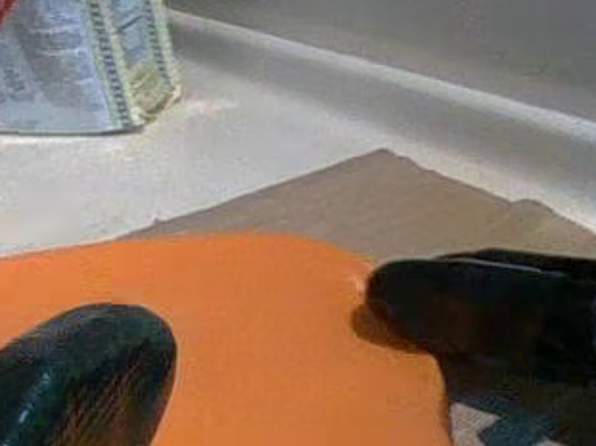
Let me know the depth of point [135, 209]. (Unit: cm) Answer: It's roughly 36 centimetres from the lens.
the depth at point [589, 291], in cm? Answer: Close to 18 centimetres.
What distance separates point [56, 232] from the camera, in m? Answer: Somewhere near 0.34 metres.
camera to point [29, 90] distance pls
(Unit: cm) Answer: Maybe 44 centimetres.
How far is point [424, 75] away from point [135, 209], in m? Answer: Close to 0.16 metres.
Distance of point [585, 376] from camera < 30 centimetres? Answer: yes
